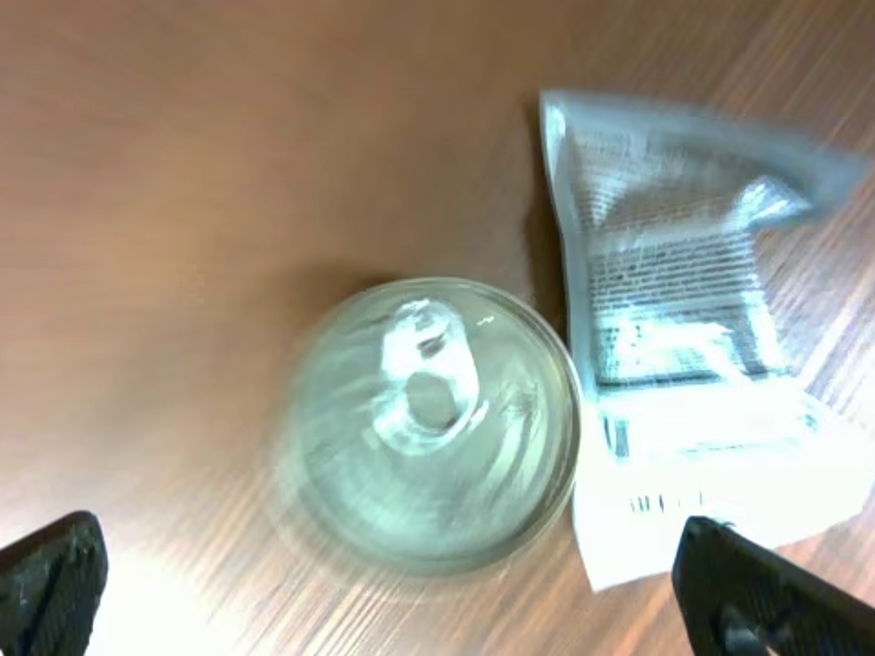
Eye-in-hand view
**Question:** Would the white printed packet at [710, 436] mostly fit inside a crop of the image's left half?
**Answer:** no

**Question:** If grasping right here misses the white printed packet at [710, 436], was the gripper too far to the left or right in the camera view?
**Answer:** left

